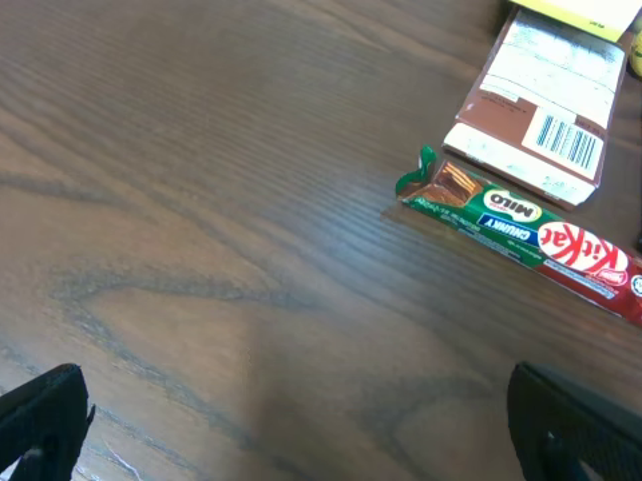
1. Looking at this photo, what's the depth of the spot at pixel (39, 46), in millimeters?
Around 242 mm
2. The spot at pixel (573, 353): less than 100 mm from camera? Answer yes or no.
No
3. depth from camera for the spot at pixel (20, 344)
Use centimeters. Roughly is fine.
Around 17 cm
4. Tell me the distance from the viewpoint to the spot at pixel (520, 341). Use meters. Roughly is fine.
Around 0.20 m
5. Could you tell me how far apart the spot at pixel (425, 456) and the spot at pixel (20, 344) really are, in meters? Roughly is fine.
Around 0.17 m
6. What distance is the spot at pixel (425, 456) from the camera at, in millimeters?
Around 172 mm
